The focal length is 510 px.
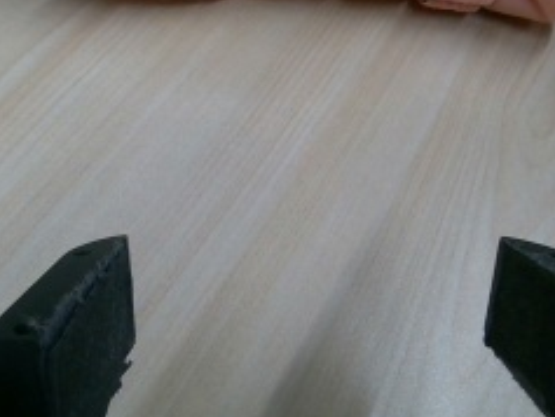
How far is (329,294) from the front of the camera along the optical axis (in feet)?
0.463

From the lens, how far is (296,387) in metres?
0.128

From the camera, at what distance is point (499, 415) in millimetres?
133

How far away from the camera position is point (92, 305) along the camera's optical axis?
0.243 ft

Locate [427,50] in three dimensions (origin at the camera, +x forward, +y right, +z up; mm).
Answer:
(193, 56, 58)

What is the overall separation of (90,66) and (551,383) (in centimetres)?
15.3

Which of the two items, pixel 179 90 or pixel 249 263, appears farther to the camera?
pixel 179 90

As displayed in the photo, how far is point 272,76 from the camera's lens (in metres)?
0.175

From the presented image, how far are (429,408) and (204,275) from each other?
6.9 centimetres

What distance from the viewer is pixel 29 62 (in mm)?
162

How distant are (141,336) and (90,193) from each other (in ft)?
0.146

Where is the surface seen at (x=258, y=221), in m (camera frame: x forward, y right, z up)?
(0.148, -0.006, -0.004)

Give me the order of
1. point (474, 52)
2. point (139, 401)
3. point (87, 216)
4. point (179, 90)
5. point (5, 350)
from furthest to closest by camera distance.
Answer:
point (474, 52)
point (179, 90)
point (87, 216)
point (139, 401)
point (5, 350)

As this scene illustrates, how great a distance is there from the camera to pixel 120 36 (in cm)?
17.3

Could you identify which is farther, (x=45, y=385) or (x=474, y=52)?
(x=474, y=52)

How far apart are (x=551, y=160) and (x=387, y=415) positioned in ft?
0.354

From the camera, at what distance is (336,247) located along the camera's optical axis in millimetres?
148

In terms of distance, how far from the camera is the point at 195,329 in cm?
13.1

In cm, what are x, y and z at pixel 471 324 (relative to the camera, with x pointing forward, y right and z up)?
(14.4, 5.5, -3.3)

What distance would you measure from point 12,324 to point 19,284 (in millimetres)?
74

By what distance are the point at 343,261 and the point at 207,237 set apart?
39mm

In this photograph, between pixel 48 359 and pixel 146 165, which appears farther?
pixel 146 165

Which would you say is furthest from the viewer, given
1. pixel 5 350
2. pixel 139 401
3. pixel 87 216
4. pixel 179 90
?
pixel 179 90
